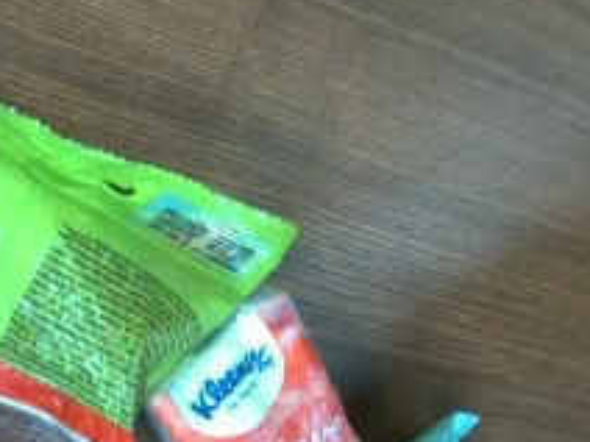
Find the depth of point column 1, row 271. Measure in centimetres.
21.6cm
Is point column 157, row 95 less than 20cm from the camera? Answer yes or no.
no
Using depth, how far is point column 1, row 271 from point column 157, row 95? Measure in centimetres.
7.7cm
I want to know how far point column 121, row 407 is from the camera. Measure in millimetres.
228mm
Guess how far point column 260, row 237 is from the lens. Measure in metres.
0.257m
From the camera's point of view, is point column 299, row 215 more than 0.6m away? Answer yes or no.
no
